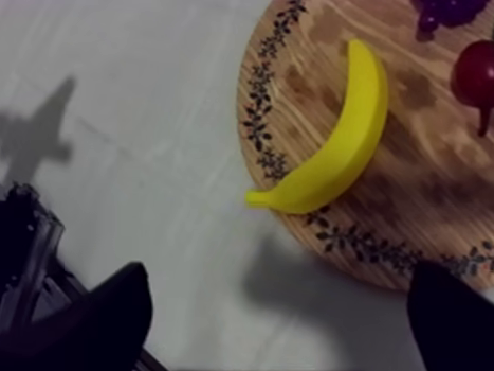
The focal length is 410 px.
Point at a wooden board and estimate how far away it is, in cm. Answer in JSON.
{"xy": [438, 212], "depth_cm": 27.5}
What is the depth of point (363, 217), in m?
0.29
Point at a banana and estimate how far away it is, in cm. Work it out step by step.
Location: (340, 133)
Edges: (284, 212), (383, 65)
Apparent size = √((383 − 284)² + (212 − 65)²) = 177 px
Actual size ≈ 12.7 cm
Distance from the camera = focal length × actual size ÷ apparent size = 410 × 12.7 ÷ 177 = 29.4 cm
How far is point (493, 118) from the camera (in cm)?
27.3
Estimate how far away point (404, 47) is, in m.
0.30
